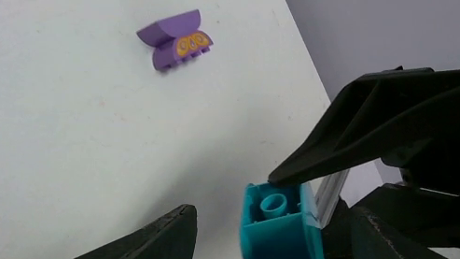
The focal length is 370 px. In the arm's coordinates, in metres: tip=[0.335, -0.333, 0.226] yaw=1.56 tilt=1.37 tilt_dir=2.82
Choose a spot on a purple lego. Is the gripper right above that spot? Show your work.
Purple lego: pixel (175, 36)
Going straight down, the gripper lands at: (39, 245)
Error right in the image ≈ 0.064 m
Error up in the image ≈ 0.203 m
Image right, in the arm's axes = (cos(yaw), sin(yaw)) = (cos(1.56), sin(1.56)) = (0.011, 1.000)
Image up, in the arm's axes = (-sin(yaw), cos(yaw)) = (-1.000, 0.011)
Move = error right × image right + error up × image up = 0.064 × (0.011, 1.000) + 0.203 × (-1.000, 0.011) = (-0.202, 0.066) m
Goal = tip + move = (0.335, -0.333) + (-0.202, 0.066) = (0.133, -0.267) m
Length of the move = √((-0.202)² + 0.066²) = 0.213 m
Lined up (within 0.02 m)? 0.213 ≥ 0.02, so no
